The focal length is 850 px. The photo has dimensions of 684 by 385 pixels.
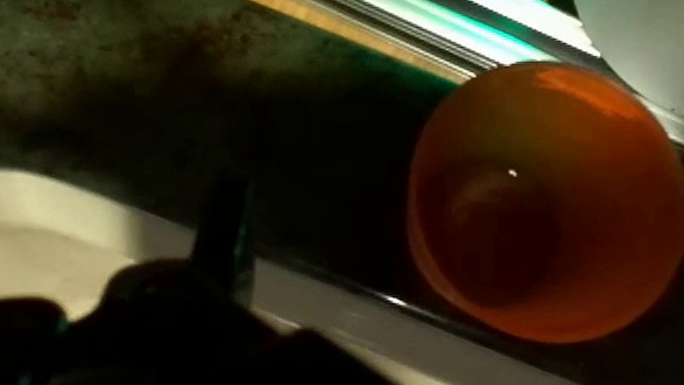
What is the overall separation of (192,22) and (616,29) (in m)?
0.18

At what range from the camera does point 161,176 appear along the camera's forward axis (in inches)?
12.22

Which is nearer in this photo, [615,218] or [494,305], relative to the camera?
[615,218]

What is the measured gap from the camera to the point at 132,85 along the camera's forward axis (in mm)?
314

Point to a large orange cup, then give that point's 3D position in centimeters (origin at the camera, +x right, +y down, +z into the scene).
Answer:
[551,202], at (7.4, 0.3, 30.5)

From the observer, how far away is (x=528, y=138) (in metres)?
0.28

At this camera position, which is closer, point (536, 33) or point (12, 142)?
point (12, 142)

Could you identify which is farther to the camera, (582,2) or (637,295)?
(582,2)

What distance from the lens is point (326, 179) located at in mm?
314

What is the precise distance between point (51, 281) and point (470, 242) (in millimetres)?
188

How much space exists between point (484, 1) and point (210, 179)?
16.2cm

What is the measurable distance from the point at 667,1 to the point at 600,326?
165 millimetres

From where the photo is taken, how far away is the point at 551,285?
0.29m

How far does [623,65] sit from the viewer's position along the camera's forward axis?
14.94 inches

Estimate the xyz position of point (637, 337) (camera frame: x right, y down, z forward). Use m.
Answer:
(0.106, 0.051, 0.316)

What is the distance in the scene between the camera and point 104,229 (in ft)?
1.09

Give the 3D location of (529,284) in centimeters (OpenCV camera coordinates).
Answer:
(6.5, 3.1, 30.4)

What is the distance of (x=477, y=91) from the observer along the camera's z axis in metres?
0.24
